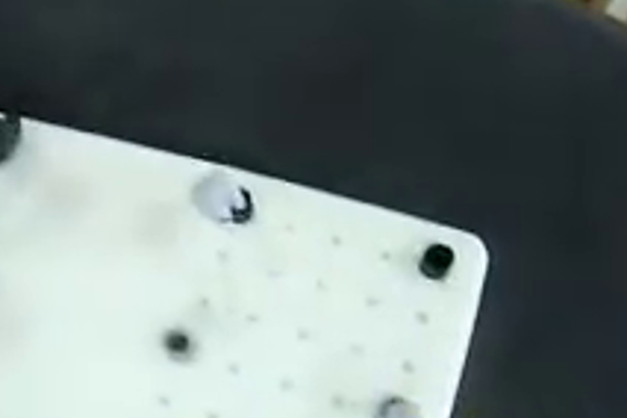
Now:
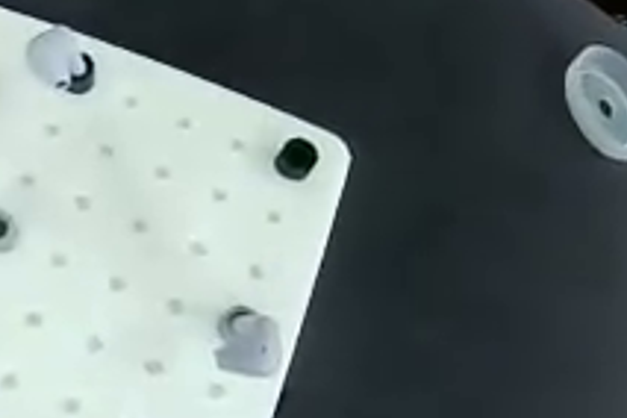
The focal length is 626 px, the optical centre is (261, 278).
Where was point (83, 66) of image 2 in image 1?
[243, 200]
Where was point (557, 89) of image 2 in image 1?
out of view
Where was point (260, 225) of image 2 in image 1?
[409, 324]
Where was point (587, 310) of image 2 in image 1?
out of view
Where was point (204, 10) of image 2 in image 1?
[343, 134]
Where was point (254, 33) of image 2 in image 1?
[390, 149]
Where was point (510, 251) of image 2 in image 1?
out of view
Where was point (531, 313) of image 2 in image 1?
out of view
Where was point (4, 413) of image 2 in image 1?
out of view
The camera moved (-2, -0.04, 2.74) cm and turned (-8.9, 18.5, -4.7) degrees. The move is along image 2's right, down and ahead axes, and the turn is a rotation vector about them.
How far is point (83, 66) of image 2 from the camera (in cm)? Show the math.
In image 1: (243, 200)
Lens distortion: too large to triangulate
Depth by eye ≈ 19.1 cm
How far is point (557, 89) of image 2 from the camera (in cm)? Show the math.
In image 1: out of view, so can't triangulate
Depth by eye ≈ 27.0 cm
